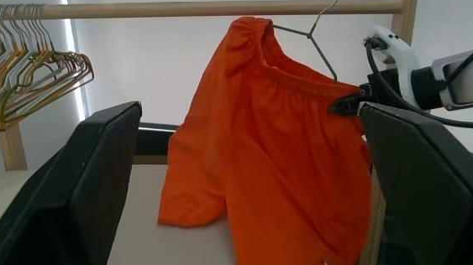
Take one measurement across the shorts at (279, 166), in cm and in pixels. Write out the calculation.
Physical size ≈ 29.6 cm
Edge pixels: (235, 257), (325, 76)
Size in pixels = √((325 − 235)² + (257 − 76)²) = 202 px
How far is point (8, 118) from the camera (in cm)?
60.6
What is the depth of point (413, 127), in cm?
7.8
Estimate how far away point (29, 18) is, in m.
0.655
